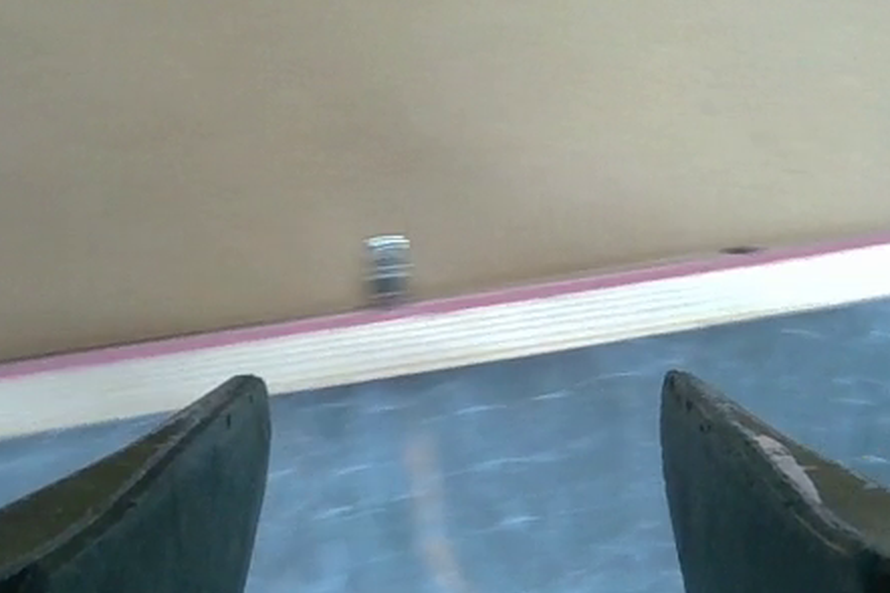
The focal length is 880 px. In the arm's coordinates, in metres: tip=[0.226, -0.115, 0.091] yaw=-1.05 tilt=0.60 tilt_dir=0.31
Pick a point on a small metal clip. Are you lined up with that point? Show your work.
Small metal clip: at (390, 247)
Where the gripper would land if lowered straight down: (416, 259)
Error right in the picture ≈ -0.006 m
Error up in the picture ≈ 0.003 m
Picture right, in the arm's axes = (cos(yaw), sin(yaw)) = (cos(-1.05), sin(-1.05)) = (0.498, -0.867)
Picture up, in the arm's axes = (-sin(yaw), cos(yaw)) = (0.867, 0.498)
Move = error right · picture right + error up · picture up = -0.006 · (0.498, -0.867) + 0.003 · (0.867, 0.498) = (0.000, 0.007) m
Target = tip + move = (0.226, -0.115) + (0.000, 0.007) = (0.226, -0.108) m
Distance to move = √(0.000² + 0.007²) = 0.007 m
Lined up (within 0.02 m)? 0.007 < 0.02, so yes
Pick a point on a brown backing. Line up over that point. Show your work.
Brown backing: at (192, 39)
Where the gripper would land if lowered straight down: (416, 259)
Error right in the picture ≈ -0.052 m
Error up in the picture ≈ 0.058 m
Picture right, in the arm's axes = (cos(yaw), sin(yaw)) = (cos(-1.05), sin(-1.05)) = (0.498, -0.867)
Picture up, in the arm's axes = (-sin(yaw), cos(yaw)) = (0.867, 0.498)
Move = error right · picture right + error up · picture up = -0.052 · (0.498, -0.867) + 0.058 · (0.867, 0.498) = (0.024, 0.074) m
Target = tip + move = (0.226, -0.115) + (0.024, 0.074) = (0.250, -0.041) m
Distance to move = √(0.024² + 0.074²) = 0.078 m
Already lined up (within 0.02 m)? 0.078 ≥ 0.02, so no
